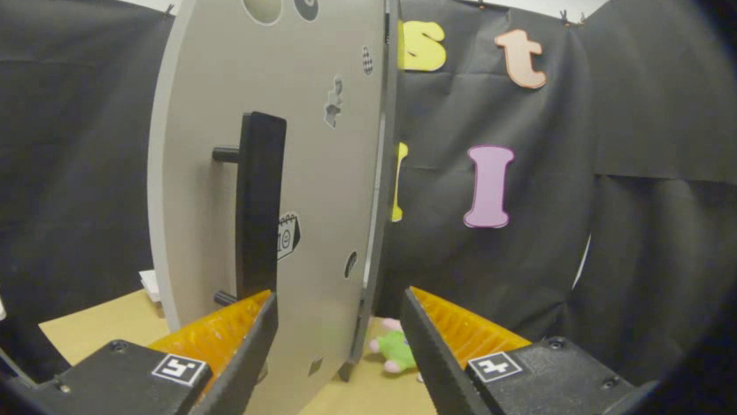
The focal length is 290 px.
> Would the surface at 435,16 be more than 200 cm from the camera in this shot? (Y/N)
N.
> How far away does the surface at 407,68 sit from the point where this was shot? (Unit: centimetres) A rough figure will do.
That's 91 cm.
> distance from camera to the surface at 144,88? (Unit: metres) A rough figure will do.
Its depth is about 0.85 m.
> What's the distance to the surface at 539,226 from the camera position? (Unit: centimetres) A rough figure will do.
Maybe 89 cm.
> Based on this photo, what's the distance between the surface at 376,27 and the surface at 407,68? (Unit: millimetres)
Looks like 605 mm.
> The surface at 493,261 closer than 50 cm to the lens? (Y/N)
N.
